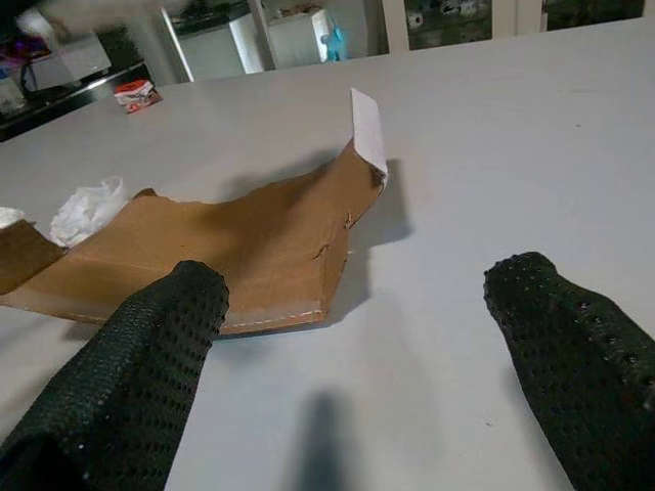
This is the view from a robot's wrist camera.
depth reading for the point at (164,209): 12 inches
depth reading for the point at (340,222): 8 inches
more remote of the point at (479,417) and the point at (165,431): The point at (479,417)
the point at (367,423) vs the point at (48,311) nearer: The point at (367,423)
range to the point at (172,428): 3 inches
